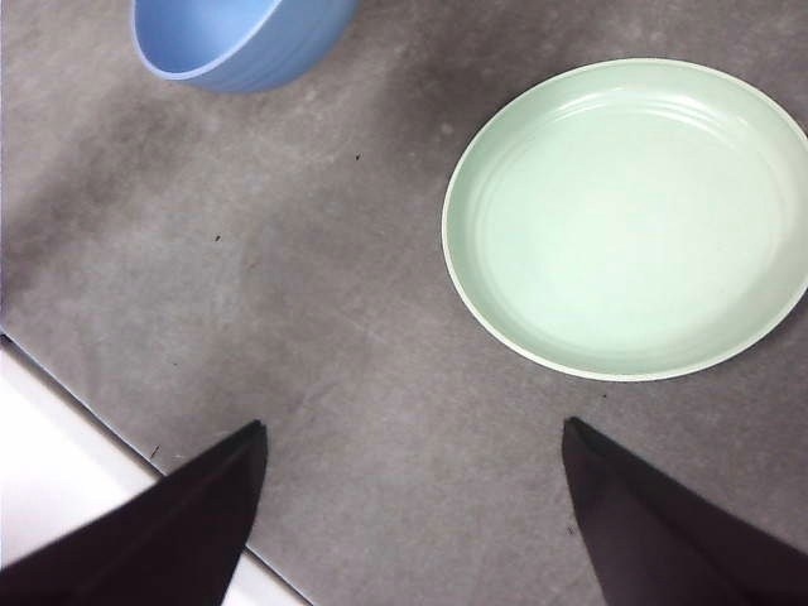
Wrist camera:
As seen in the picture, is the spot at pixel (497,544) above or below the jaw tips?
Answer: The spot at pixel (497,544) appears below the jaw tips in the picture.
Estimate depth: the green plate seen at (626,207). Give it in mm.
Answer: It's roughly 341 mm from the lens.
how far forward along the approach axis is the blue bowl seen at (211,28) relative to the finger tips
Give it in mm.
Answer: About 279 mm, forward only.
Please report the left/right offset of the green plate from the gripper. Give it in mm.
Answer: Should be 127 mm to the right.
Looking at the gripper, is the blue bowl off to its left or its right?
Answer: It's left for the blue bowl.
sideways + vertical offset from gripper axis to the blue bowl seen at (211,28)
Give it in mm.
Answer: It's 123 mm to the left and 101 mm up in the gripper's frame.
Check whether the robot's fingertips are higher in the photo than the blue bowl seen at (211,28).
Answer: No.
